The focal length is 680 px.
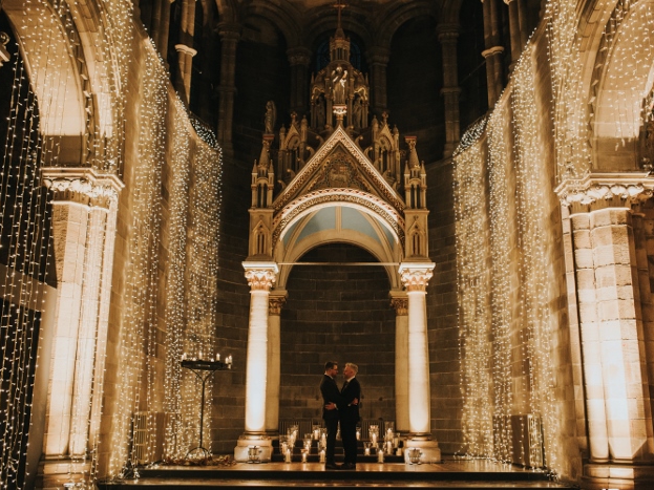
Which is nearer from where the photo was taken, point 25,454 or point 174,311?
point 25,454

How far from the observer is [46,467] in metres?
10.2

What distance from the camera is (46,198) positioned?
1196 centimetres

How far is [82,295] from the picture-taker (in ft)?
36.6

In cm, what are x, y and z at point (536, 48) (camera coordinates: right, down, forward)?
(397, -371, 1282)

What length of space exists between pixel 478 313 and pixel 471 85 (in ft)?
22.3

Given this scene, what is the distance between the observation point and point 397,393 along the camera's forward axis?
57.4 feet

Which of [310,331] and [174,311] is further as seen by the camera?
[310,331]

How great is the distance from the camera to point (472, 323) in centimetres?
1713

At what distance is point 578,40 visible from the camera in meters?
10.9

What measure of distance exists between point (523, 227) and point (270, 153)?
23.3 ft

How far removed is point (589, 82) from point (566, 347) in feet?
14.2

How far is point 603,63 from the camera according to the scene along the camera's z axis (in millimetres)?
10739

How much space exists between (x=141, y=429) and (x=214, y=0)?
13.0 metres

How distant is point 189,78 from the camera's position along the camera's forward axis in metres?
17.5

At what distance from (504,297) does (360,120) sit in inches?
236

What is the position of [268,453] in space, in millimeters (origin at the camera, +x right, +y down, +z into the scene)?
(-1249, 4444, 14553)

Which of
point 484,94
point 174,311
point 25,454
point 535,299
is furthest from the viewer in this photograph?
point 484,94

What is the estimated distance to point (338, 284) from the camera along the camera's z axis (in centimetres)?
2054

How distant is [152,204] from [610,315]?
29.5 feet

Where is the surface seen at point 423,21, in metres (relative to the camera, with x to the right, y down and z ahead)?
(3.00, -6.95, 21.16)

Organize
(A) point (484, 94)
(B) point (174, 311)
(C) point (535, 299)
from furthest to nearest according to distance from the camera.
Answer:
(A) point (484, 94)
(B) point (174, 311)
(C) point (535, 299)

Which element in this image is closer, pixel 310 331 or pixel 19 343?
pixel 19 343
